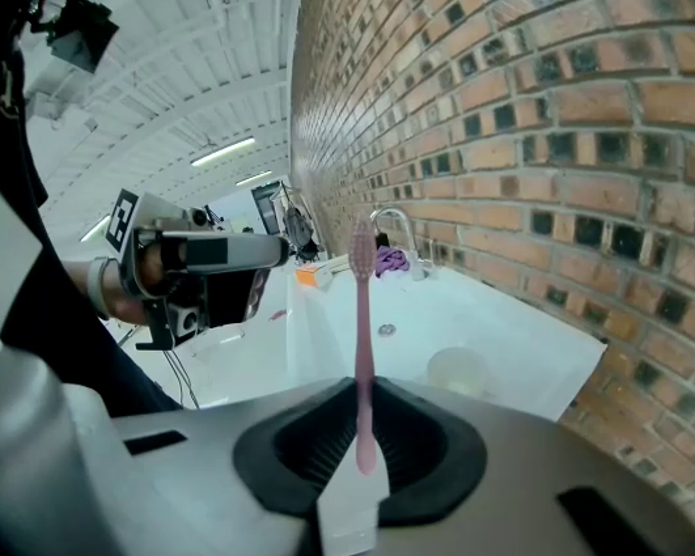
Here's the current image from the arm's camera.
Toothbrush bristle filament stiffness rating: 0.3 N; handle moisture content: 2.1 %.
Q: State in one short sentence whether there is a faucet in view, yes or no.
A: Yes, there is a faucet in view.
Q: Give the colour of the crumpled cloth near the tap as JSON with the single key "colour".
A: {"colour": "purple"}
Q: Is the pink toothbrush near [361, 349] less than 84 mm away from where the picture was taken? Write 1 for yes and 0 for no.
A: 0
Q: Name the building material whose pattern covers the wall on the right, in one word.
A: Brick
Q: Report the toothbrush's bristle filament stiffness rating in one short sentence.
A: The bristle filament stiffness rating of the toothbrush is 0.3 N.
